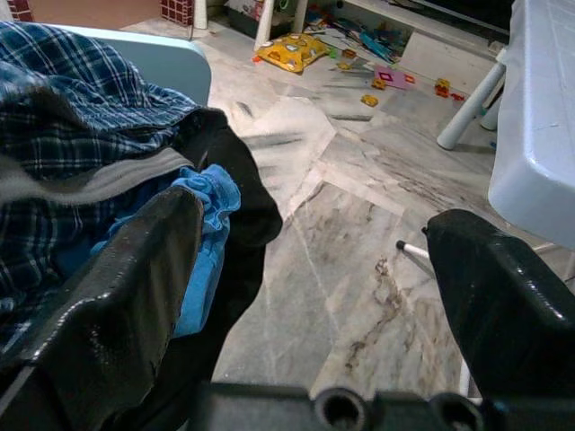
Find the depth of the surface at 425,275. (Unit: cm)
106.7
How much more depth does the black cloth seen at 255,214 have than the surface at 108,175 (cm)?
8.1
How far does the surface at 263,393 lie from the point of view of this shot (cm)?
5.6
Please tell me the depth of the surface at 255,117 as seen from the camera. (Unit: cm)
141.0
